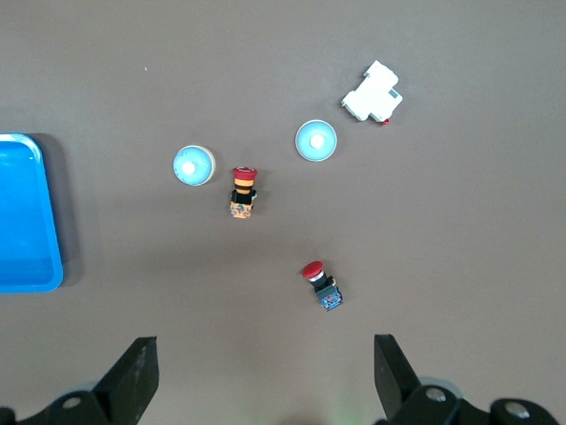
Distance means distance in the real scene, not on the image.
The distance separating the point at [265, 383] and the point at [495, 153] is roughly 22.0 inches.
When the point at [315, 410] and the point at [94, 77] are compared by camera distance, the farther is the point at [315, 410].
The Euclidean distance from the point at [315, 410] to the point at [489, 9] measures 28.6 inches.
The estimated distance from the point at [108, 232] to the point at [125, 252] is 1.7 inches.
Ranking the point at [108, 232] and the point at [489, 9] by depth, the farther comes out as the point at [108, 232].
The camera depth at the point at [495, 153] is 22.4 inches.
